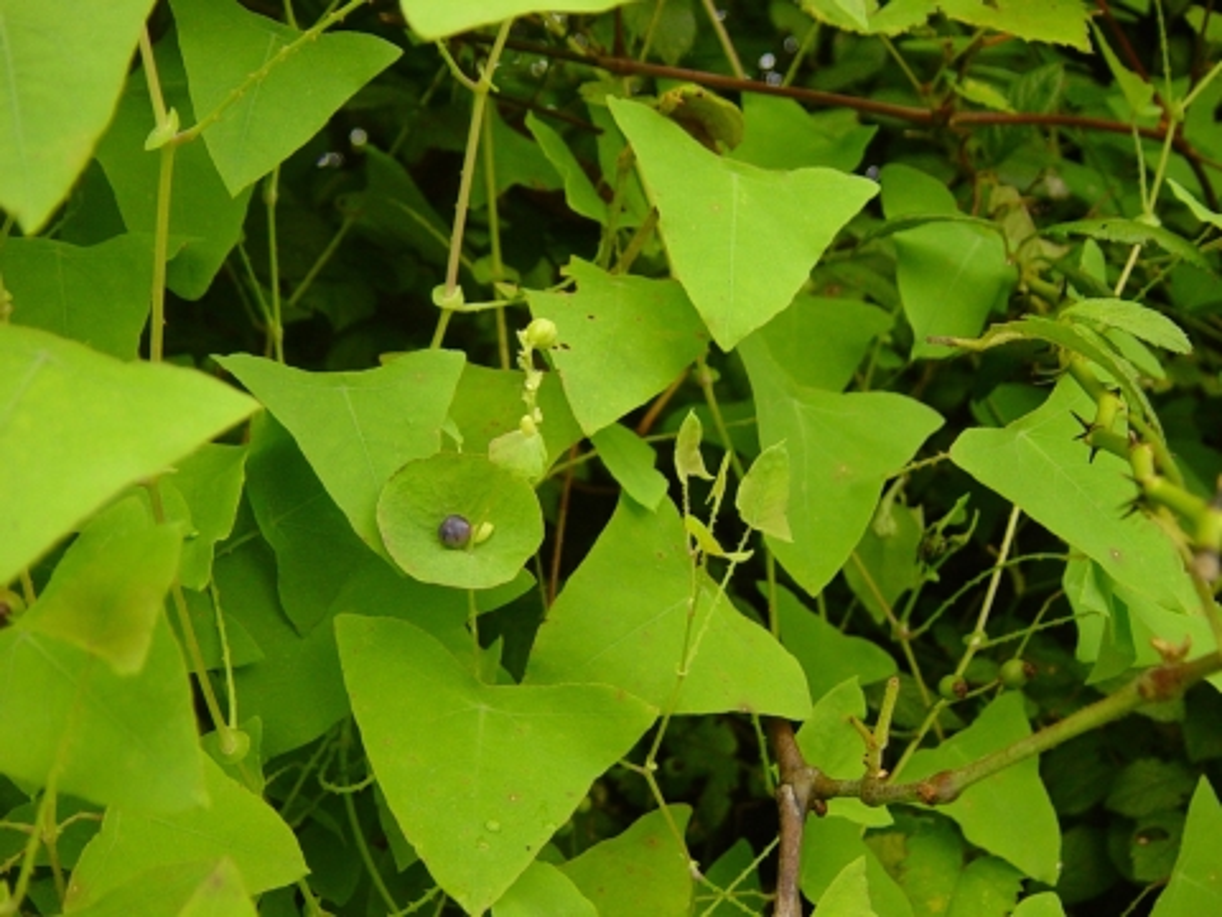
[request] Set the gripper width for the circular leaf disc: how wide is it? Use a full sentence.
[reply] The width of the circular leaf disc is 2.5 cm.
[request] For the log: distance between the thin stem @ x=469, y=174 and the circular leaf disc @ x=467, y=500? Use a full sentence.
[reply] The straight-line distance between the thin stem @ x=469, y=174 and the circular leaf disc @ x=467, y=500 is 5.3 cm.
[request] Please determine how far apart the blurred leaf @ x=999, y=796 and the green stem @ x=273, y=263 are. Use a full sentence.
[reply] In the real scene, the blurred leaf @ x=999, y=796 and the green stem @ x=273, y=263 are separated by 16.5 cm, point to point.
